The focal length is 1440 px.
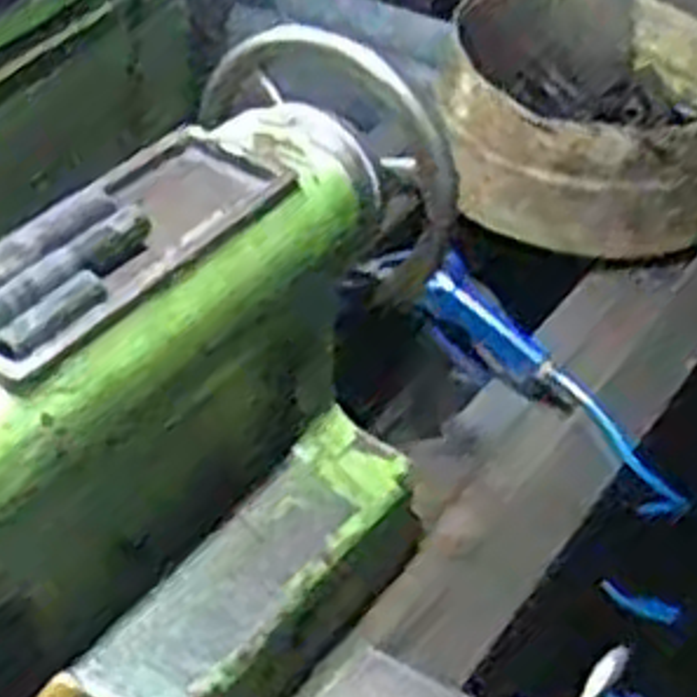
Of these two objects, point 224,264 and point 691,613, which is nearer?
point 224,264

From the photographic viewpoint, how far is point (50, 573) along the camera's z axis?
828 mm

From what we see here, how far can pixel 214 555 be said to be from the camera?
34.37 inches

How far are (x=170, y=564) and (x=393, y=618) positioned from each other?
18.1cm

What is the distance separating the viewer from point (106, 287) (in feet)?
2.386

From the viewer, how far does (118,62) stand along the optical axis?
8.275ft

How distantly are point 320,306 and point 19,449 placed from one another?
30.1cm

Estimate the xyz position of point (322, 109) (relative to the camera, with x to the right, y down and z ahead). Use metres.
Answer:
(-0.017, -0.151, 0.928)

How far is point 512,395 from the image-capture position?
1194mm

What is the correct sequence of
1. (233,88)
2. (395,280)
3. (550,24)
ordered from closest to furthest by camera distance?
(233,88), (395,280), (550,24)

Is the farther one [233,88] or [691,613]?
[691,613]

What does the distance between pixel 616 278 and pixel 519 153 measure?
0.156 metres

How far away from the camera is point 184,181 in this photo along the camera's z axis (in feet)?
2.816

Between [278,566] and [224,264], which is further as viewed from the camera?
[278,566]

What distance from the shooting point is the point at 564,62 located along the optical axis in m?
1.460

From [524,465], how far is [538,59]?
469 mm

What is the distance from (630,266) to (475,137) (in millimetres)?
186

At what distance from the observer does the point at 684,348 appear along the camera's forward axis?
1.405 m

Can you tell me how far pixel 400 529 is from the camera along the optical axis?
995 mm

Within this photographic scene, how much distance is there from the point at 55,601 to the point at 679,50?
0.931 meters

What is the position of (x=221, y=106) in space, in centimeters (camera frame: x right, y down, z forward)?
(-8.5, -16.0, 97.3)

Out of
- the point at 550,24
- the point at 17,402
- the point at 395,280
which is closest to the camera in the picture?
the point at 17,402

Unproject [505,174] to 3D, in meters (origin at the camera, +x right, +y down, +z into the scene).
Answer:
(0.141, -0.156, 1.321)
